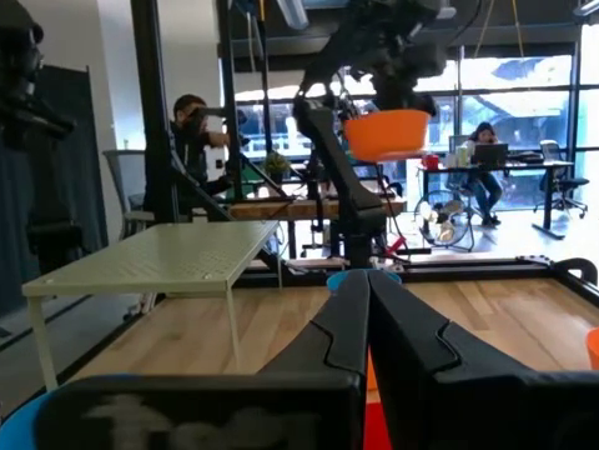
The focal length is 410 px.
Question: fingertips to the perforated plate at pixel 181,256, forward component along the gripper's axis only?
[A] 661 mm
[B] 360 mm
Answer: [B] 360 mm

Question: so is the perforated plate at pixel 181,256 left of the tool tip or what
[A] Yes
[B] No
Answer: [A] Yes

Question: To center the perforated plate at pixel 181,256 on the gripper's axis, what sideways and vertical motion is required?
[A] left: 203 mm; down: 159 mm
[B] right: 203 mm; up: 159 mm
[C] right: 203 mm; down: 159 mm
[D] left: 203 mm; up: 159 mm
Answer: [A] left: 203 mm; down: 159 mm

